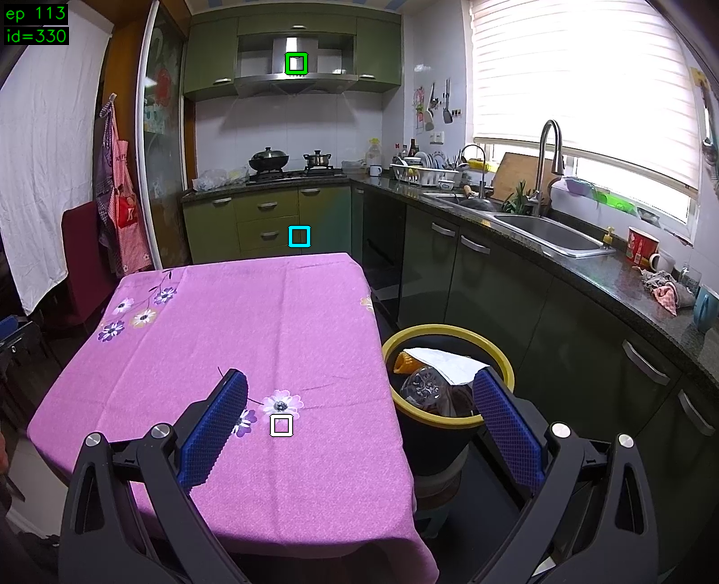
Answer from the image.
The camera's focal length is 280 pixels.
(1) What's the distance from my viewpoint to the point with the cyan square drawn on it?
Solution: It's about 202.4 cm away.
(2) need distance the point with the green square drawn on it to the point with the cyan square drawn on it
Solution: Looks like 145.9 cm.
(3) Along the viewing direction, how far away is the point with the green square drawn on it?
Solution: Somewhere near 156.3 cm.
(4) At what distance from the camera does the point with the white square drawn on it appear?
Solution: 27.7 cm or so.
